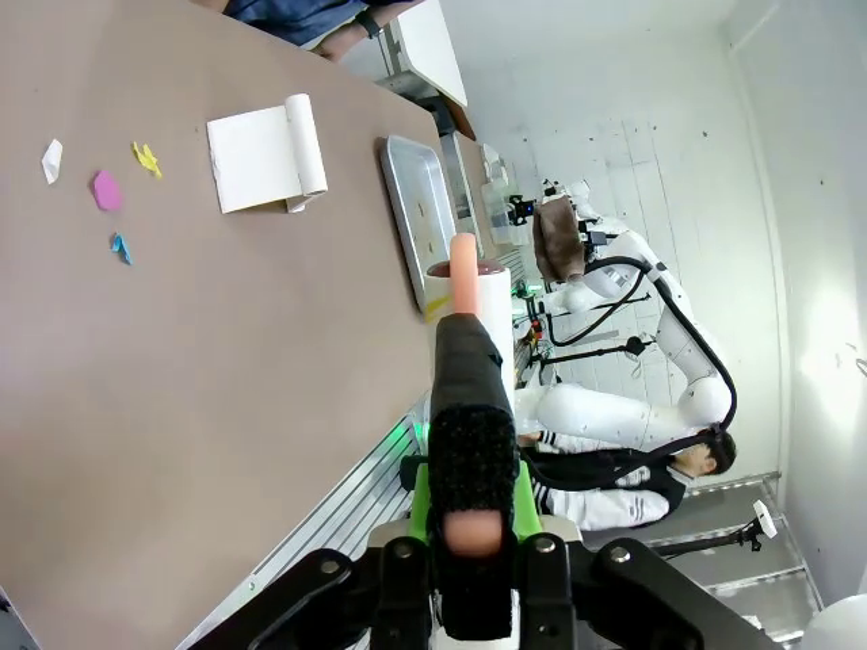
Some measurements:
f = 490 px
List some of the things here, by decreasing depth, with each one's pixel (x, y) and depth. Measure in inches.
clear plastic container: [495, 194]; 93.4 in
metal tray: [413, 172]; 39.3 in
yellow crumpled paper: [145, 156]; 14.5 in
blue crumpled paper: [119, 247]; 13.3 in
white crumpled paper: [52, 157]; 10.8 in

